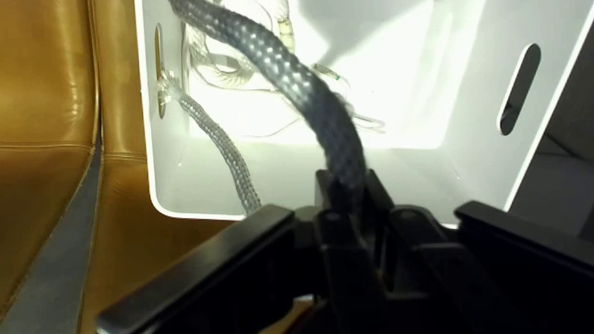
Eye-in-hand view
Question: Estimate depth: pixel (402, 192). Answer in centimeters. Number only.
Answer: 53.2

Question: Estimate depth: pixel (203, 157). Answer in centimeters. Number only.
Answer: 54.7

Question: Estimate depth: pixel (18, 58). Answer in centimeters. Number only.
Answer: 49.0

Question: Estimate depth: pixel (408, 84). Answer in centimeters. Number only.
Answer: 55.5

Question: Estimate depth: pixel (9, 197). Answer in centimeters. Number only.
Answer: 47.6

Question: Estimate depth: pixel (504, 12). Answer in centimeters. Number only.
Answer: 47.9

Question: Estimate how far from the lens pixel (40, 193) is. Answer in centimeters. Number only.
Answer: 48.4

